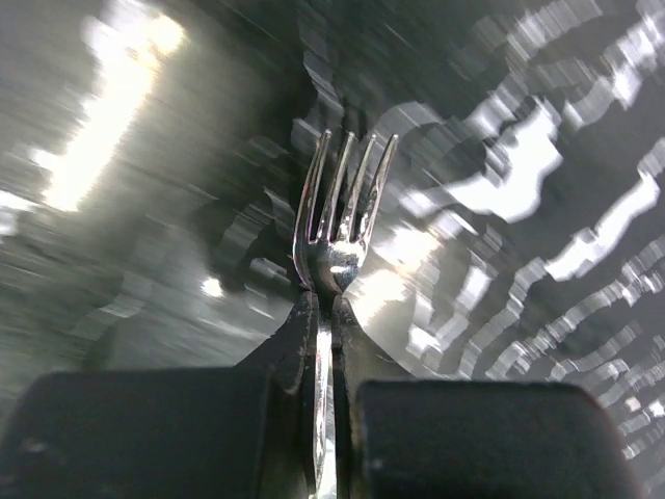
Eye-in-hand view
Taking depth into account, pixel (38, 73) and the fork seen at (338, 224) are 9 cm apart.
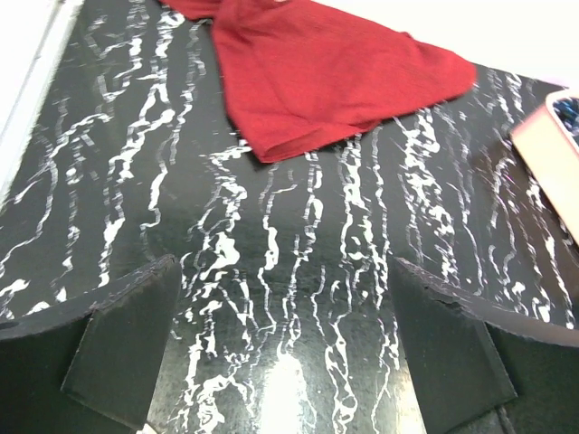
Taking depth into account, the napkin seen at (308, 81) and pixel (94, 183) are 32 cm apart.
